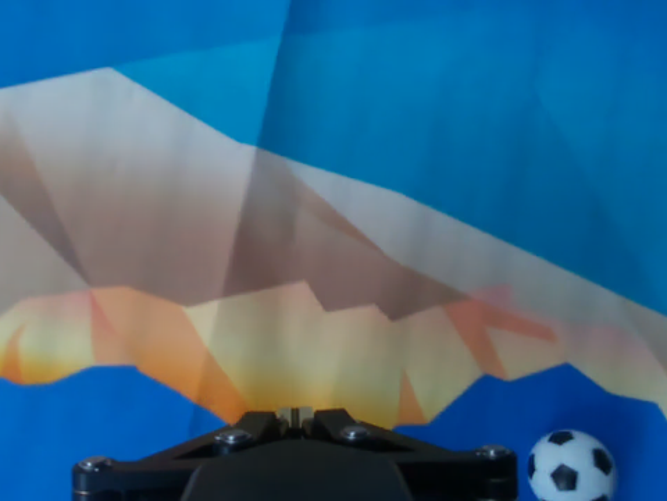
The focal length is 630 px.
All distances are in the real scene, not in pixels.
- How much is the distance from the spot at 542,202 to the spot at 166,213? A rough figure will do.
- Straight line: 18 centimetres.
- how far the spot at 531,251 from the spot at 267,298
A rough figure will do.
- Around 13 centimetres, point to point.
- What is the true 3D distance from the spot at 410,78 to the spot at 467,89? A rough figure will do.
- Just about 3 centimetres.
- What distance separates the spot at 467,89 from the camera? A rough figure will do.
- 31 centimetres.
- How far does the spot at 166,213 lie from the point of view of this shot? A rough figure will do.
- I'd estimate 30 centimetres.
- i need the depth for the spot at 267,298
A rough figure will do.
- The depth is 30 centimetres.
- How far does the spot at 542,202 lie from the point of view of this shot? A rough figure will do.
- The camera is 30 centimetres from the spot at 542,202.
